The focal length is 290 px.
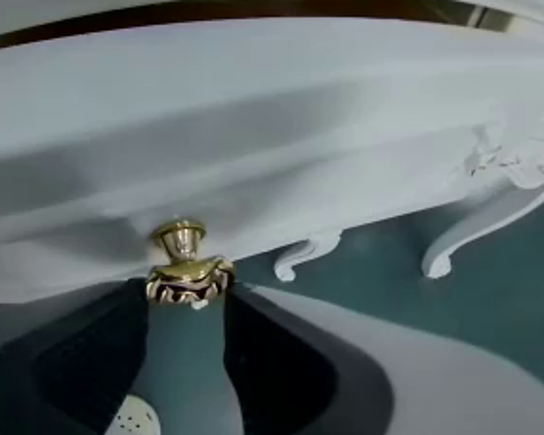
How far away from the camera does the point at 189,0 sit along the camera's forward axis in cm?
7.2

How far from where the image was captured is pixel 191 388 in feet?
2.084

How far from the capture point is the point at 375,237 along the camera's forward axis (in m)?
0.891

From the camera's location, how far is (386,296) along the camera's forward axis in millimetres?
827

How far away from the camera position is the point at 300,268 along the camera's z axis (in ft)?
2.724

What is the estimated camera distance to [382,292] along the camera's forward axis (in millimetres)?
830

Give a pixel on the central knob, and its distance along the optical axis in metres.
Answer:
(184,260), 0.111 metres

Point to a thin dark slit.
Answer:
(153,20)

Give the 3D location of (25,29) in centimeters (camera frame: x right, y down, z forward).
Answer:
(-7.4, -5.5, 5.3)

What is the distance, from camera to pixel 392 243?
35.03 inches

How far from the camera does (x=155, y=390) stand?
0.616 meters

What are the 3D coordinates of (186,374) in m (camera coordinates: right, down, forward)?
(-0.177, 0.374, 0.643)
